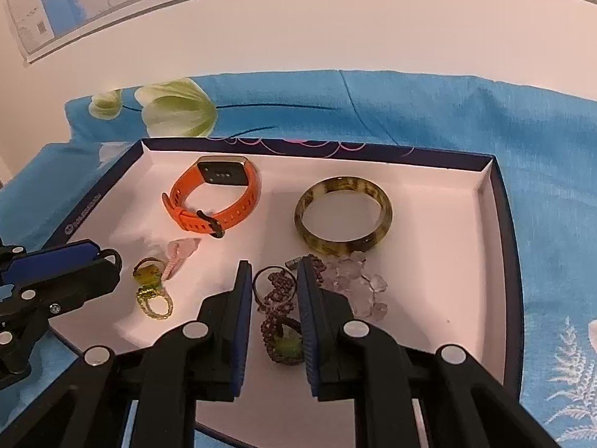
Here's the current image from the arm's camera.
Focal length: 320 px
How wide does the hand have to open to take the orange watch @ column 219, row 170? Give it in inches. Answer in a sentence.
The real width of the orange watch @ column 219, row 170 is roughly 2.6 in.

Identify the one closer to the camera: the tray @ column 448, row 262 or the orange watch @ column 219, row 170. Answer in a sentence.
Between the tray @ column 448, row 262 and the orange watch @ column 219, row 170, the lens is nearest to the tray.

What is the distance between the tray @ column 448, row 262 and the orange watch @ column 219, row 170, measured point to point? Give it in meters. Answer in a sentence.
The Euclidean distance from the tray @ column 448, row 262 to the orange watch @ column 219, row 170 measures 0.171 m.

